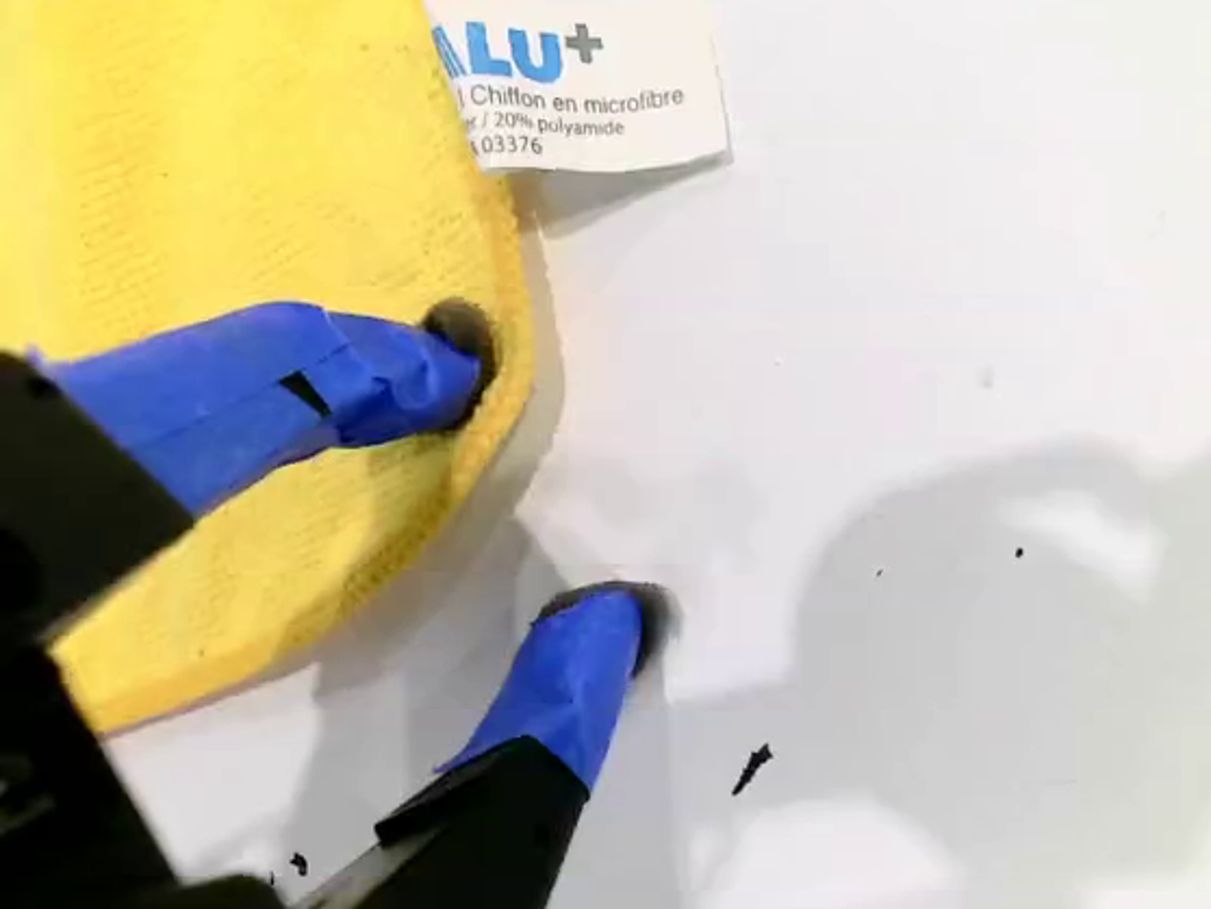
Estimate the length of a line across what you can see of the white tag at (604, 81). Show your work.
Actual size ≈ 4.0 cm
Edge pixels: (448, 81), (721, 81)
Apparent size = 721 − 448 = 273 px
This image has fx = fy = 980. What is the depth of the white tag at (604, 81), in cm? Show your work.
Distance from the camera = focal length × actual size / apparent size = 980 × 4.0 / 273 = 14.4 cm
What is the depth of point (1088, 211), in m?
0.13
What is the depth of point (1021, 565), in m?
0.14
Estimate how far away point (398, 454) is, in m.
0.16
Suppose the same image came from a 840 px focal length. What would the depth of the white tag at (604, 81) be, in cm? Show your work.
Distance from the camera = focal length × actual size / apparent size = 840 × 4.0 / 273 = 12.3 cm
